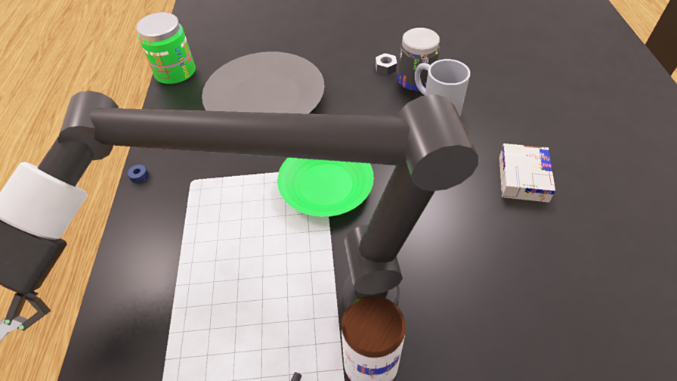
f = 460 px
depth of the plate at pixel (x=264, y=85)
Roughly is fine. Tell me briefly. I'd estimate 35 inches.
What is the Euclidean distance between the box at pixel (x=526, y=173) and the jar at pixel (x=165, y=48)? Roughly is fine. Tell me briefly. ~26 inches
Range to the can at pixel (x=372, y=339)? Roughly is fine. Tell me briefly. Depth: 18 inches.
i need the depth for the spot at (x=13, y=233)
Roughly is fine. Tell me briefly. I'd estimate 19 inches.
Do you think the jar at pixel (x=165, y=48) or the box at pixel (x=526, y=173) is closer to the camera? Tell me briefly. Going with the box.
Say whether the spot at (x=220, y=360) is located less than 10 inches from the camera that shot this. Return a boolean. false
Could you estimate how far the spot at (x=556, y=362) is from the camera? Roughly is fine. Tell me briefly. Looks like 22 inches.
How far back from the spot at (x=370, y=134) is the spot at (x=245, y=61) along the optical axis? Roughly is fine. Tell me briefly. Something like 21 inches.
